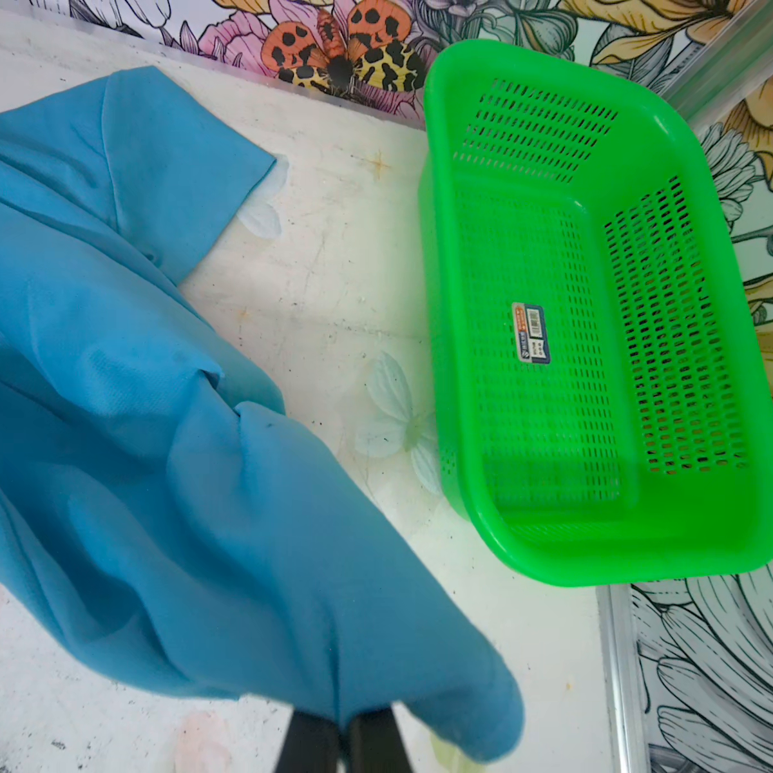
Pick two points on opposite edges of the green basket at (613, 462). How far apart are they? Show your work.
Real size ≈ 37.5 cm
Opposite edges: (579, 66), (624, 582)
Size in the image = √((624 - 579)² + (582 - 66)²) = 518 px
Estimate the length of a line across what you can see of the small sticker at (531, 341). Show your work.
Real size ≈ 5.3 cm
Opposite edges: (528, 304), (534, 363)
Size in the image = √((534 - 528)² + (363 - 304)²) = 59 px
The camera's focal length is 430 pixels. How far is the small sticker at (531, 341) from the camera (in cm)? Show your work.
Distance = focal length · real size / size in the image = 430 · 5.3 / 59 = 38.6 cm
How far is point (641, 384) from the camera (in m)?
0.401
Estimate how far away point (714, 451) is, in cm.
34.4
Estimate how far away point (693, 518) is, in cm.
33.6
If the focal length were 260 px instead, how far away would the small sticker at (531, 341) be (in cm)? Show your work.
Distance = focal length · real size / size in the image = 260 · 5.3 / 59 = 23.4 cm
